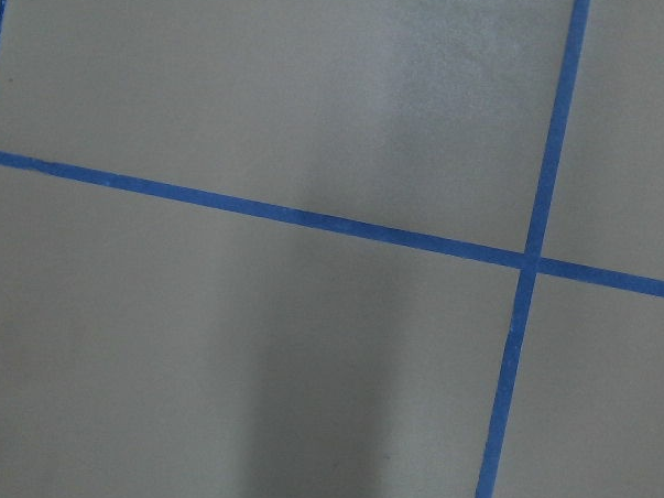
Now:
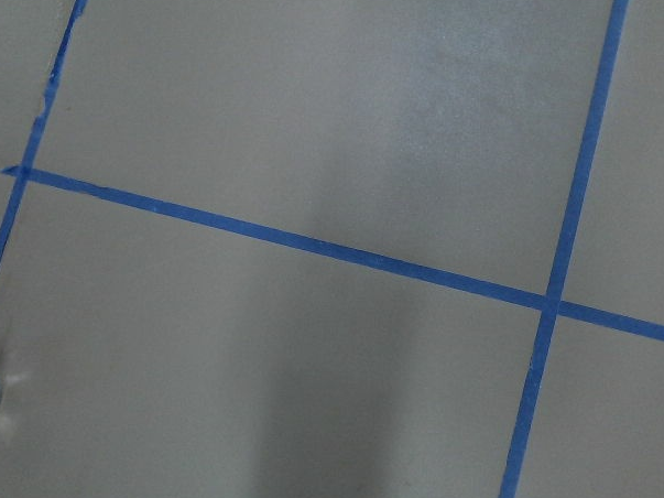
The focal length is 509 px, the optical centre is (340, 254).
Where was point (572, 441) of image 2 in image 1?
[556, 403]
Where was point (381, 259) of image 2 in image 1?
[349, 223]
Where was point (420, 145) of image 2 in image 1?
[385, 99]
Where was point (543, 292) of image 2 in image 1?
[522, 250]
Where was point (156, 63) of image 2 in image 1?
[99, 25]
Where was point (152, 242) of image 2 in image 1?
[107, 219]
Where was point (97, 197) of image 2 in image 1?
[46, 174]
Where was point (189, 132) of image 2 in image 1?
[139, 99]
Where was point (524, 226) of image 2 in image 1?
[499, 180]
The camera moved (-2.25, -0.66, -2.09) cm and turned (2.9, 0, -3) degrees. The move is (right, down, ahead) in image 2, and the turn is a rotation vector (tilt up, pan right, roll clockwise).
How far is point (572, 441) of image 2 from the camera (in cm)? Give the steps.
Match in image 1: (556, 403)
Lens distortion: small
Without the rotation = (556, 403) rotated by (-2.9, 0, 3) degrees = (551, 443)
Disparity in x = 551 - 572 = -21 px
Pixels from centre = 551 - 340 = 211 px
Depth = (focal length × move right - pixels from centre × move ahead) / disparity = (509 × (-2.25) - 211 × (-2.09)) / (-21) = (-1145.25 - (-440.99)) / (-21) = -704.26 / (-21) = 33.5 cm
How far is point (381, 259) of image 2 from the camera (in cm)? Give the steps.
Match in image 1: (349, 223)
Lens distortion: small
Without the rotation = (349, 223) rotated by (-2.9, 0, 3) degrees = (350, 249)
Disparity in x = 350 - 381 = -31 px
Pixels from centre = 350 - 340 = 10 px
Depth = (focal length × move right - pixels from centre × move ahead) / disparity = (509 × (-2.25) - 10 × (-2.09)) / (-31) = (-1145.25 - (-20.9)) / (-31) = -1124.35 / (-31) = 36.3 cm
